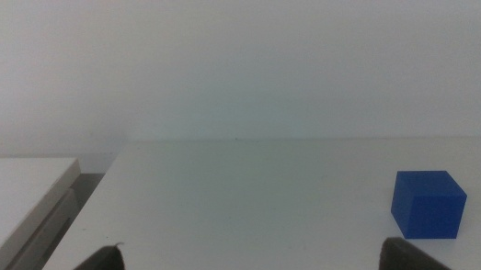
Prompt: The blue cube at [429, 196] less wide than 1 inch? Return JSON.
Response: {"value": false}

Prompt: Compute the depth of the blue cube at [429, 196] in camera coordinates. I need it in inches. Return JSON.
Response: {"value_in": 15.3}

